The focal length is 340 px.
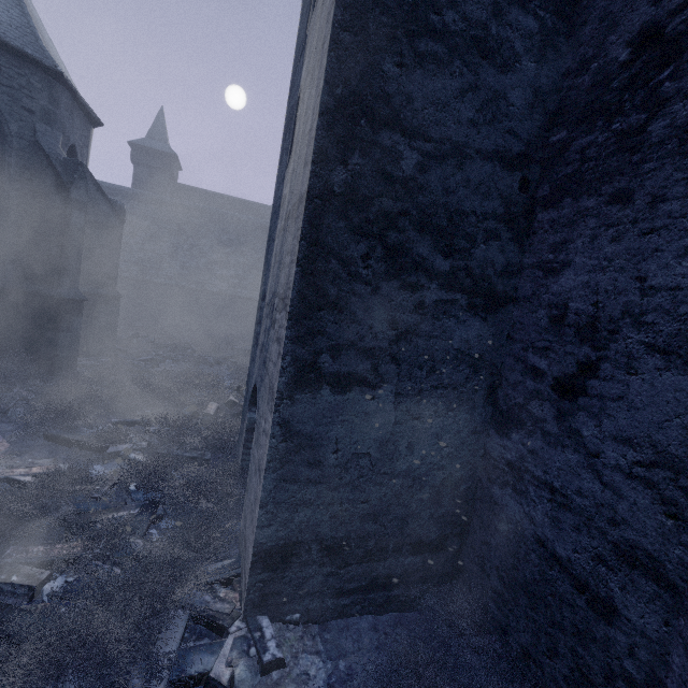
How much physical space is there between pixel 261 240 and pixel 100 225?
15614 mm

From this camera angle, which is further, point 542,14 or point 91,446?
point 91,446

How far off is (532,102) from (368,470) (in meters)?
4.11

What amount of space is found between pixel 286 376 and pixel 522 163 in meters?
3.26

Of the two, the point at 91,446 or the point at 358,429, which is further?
the point at 91,446

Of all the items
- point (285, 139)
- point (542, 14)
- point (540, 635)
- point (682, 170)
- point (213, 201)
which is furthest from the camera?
point (213, 201)

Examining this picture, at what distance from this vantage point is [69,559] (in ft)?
11.9

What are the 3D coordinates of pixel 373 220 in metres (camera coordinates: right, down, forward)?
(0.27, -1.13, 3.15)

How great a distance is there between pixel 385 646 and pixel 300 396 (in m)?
2.67

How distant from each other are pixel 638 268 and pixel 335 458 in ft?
9.78

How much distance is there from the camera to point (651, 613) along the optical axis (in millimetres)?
2307

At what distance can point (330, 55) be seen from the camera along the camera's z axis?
2852 mm

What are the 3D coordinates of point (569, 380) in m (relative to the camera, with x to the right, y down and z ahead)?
(2.01, 0.32, 3.07)

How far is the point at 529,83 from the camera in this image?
11.4 ft

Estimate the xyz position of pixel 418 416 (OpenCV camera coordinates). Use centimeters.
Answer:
(78, 75, 357)

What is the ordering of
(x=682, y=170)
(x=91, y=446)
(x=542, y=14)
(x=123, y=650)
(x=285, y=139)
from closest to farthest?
(x=682, y=170), (x=123, y=650), (x=542, y=14), (x=285, y=139), (x=91, y=446)

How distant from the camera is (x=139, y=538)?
13.0 feet

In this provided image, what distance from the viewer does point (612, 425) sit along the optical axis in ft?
8.83

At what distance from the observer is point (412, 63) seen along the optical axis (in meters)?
3.08

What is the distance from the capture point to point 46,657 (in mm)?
2395

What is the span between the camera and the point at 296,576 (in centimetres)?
336

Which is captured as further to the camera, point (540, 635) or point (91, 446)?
point (91, 446)

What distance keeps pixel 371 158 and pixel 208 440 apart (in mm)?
5962
